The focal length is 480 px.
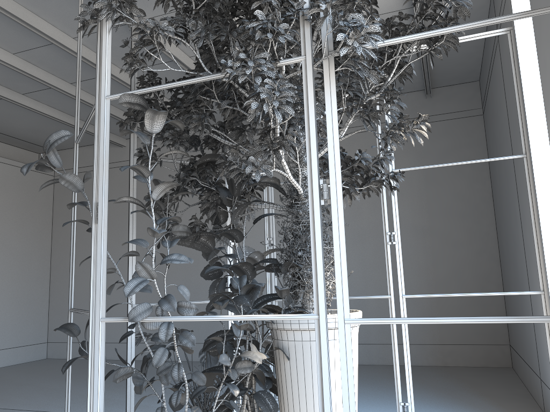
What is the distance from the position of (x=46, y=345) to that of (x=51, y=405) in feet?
15.0

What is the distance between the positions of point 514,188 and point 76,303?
8.20 metres

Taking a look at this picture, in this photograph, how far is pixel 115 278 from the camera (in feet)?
30.5

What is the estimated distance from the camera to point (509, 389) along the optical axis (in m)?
5.45

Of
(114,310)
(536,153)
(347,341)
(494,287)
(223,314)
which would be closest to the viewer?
(347,341)

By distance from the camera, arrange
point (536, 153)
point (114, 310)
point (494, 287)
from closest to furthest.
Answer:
point (536, 153) < point (494, 287) < point (114, 310)

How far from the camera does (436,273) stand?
286 inches

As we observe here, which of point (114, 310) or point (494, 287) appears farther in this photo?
point (114, 310)

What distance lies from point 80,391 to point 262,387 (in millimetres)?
4469

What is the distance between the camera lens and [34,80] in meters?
6.87

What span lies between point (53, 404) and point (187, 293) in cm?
436

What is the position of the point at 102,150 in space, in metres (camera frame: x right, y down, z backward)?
(-0.87, -0.28, -2.40)

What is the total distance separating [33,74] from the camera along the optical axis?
20.9 ft

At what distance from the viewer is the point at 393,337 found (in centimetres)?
411

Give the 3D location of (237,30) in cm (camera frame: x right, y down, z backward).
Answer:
(-22, -101, -275)

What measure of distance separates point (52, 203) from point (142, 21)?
870cm

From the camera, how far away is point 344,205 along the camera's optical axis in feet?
11.8

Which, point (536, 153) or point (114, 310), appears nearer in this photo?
point (536, 153)

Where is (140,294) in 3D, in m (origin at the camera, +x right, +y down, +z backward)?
(-2.54, 1.69, -9.03)

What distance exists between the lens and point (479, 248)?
7.12 m

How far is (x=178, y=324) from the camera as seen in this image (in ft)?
28.4

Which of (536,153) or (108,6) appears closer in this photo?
(108,6)

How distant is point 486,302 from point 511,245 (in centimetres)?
172
